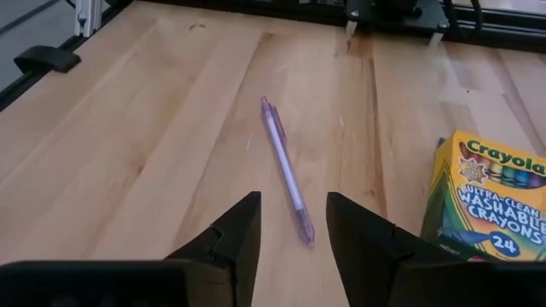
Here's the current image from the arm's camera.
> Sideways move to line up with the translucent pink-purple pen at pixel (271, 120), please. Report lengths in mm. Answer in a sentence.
The arm's lateral step to align the jaws with the translucent pink-purple pen at pixel (271, 120) is 10 mm to the left.
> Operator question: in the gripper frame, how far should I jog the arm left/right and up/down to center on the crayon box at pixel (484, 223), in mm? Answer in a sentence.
The in-plane displacement from the gripper axis to the crayon box at pixel (484, 223) amounts to 119 mm to the right and 41 mm down.
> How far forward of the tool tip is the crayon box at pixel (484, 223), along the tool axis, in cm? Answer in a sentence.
Along the tool axis, the crayon box at pixel (484, 223) sits beyond the tool tip by 4.7 cm.
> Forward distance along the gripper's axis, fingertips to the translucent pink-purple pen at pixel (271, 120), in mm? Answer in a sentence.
The translucent pink-purple pen at pixel (271, 120) lies ahead of the gripper tips, along the gripper axis, by 147 mm.
